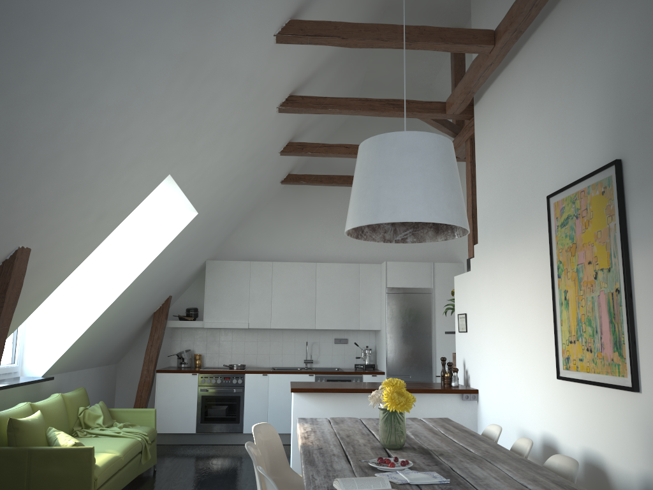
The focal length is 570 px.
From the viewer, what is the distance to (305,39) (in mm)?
4095

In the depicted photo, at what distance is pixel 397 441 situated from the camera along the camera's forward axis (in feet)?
9.81

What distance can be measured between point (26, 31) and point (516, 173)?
3411mm

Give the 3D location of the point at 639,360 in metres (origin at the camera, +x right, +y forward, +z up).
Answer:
(1.53, 2.77, -0.56)

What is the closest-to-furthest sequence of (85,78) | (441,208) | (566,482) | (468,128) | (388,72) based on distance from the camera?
(566,482) → (85,78) → (441,208) → (468,128) → (388,72)

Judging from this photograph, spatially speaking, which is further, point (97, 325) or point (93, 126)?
point (97, 325)

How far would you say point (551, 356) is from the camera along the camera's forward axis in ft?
12.1

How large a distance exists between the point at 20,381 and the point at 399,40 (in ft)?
13.7

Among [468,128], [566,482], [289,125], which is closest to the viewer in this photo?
[566,482]

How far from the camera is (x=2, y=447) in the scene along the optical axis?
12.5ft

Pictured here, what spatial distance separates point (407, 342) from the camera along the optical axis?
24.2 ft

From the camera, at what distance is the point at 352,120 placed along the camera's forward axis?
28.3 feet

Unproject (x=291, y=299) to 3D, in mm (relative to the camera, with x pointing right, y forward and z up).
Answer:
(-472, 7684, -741)

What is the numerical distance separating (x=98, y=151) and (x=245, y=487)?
341cm

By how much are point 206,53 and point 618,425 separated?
10.2ft

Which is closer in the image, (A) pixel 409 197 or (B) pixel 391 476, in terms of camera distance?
(B) pixel 391 476

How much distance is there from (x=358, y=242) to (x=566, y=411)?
200 inches

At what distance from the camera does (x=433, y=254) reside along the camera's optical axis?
8.40 m

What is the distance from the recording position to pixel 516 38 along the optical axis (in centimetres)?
404

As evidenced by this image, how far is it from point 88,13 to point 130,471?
12.9 feet

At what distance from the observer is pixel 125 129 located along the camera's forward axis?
3.29 meters

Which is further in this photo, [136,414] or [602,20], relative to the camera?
[136,414]

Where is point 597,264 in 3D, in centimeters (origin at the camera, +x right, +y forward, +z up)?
(149, 311, -11)
